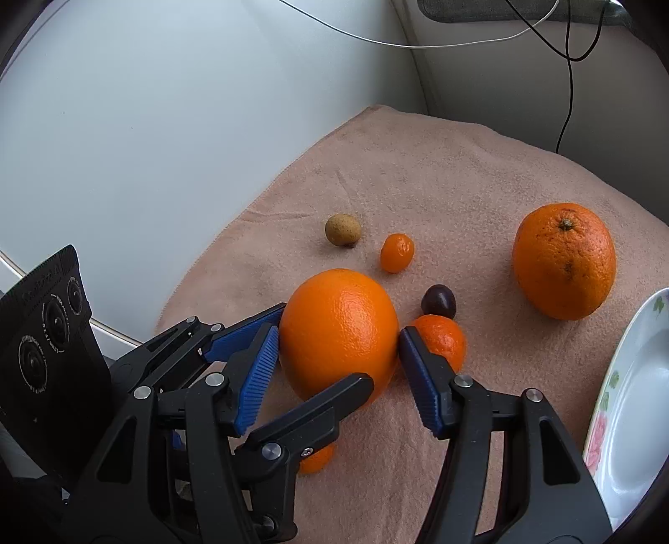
Centring the dark cherry horizontally in the frame: does it need to travel right or left? Answer in JSON. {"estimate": "left"}
Is the kumquat a place that the large orange seen at column 339, row 331 reaches by moving closer to the camera or farther from the camera? Answer in JSON. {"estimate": "farther"}
In the robot's view, is the kumquat narrower than 1 cm? Answer in JSON. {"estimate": false}
Toward the brown longan, does the large orange seen at column 339, row 331 need to move up or down in the image? Answer in JSON. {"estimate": "up"}
